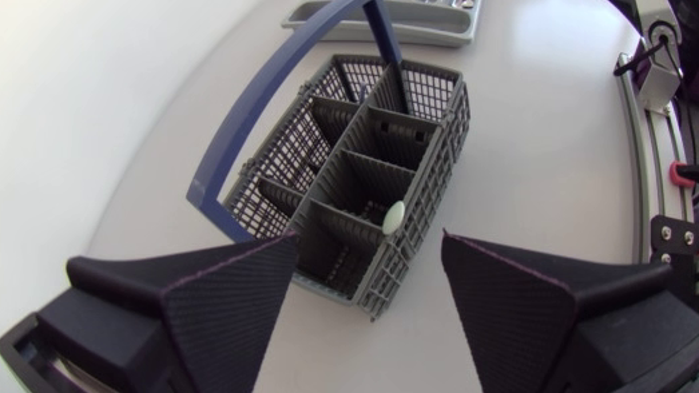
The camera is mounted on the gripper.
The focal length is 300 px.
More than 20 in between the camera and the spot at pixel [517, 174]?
Nope
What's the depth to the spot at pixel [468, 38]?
About 15.1 in
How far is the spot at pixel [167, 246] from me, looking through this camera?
About 16.4 in
